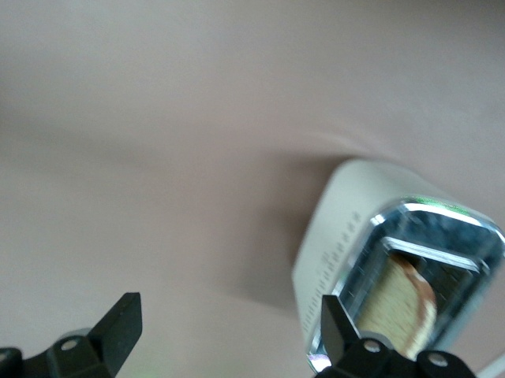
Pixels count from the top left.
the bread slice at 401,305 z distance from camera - 297mm
